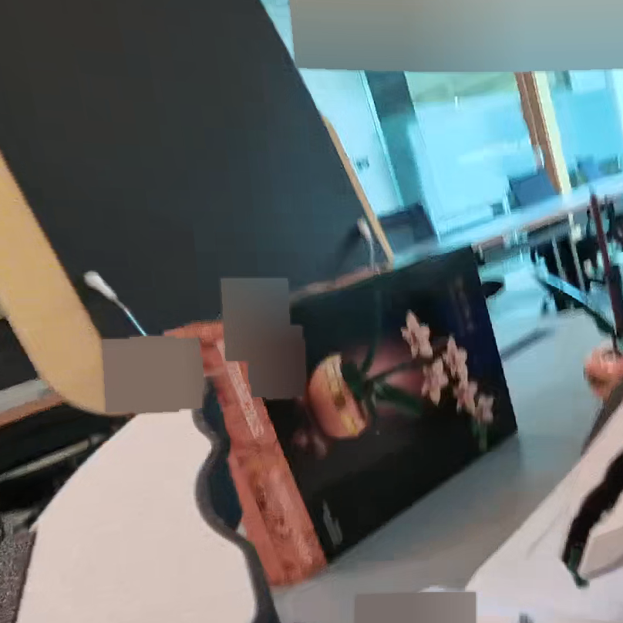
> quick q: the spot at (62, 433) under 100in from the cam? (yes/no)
Yes.
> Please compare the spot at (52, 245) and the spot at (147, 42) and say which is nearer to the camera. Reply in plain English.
The spot at (52, 245) is the nearer one.
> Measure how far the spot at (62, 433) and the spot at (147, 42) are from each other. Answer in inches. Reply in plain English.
Looks like 56.5in.
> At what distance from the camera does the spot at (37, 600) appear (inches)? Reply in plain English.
Estimated at 3.2in.
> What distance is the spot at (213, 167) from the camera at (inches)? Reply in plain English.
The depth is 24.0in.
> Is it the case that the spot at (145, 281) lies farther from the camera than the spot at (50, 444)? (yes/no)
No.
